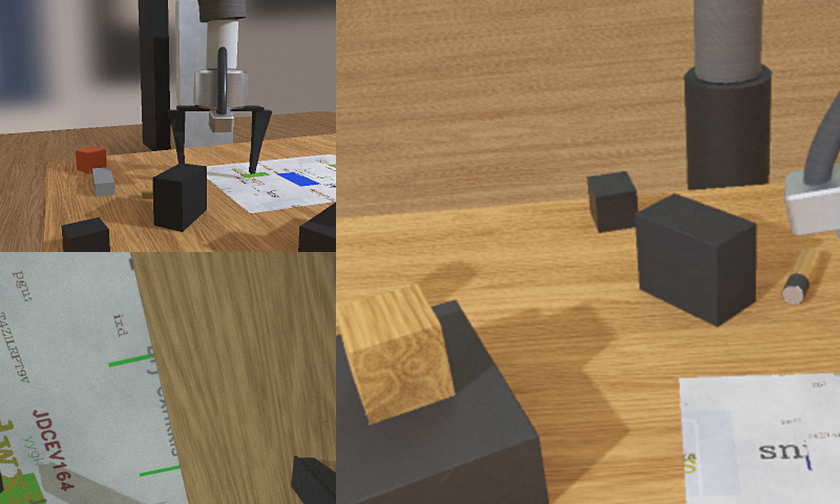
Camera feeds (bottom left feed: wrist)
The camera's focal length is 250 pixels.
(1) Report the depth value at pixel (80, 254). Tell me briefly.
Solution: 0.083 m.
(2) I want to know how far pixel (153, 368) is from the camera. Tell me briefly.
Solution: Depth: 0.092 m.
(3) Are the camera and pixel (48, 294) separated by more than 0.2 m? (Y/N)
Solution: N
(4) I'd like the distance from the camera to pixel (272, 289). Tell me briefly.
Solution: I'd estimate 0.087 m.
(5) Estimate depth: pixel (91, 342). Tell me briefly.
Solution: 0.090 m from the camera.
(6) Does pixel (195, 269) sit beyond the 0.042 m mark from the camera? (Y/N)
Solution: Y
